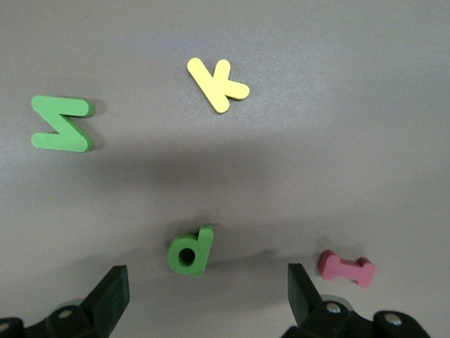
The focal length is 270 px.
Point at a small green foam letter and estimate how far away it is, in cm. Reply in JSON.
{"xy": [188, 255], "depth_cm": 17.1}
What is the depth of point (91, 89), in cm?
15.4
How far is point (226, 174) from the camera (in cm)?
16.3
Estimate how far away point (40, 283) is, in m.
0.17
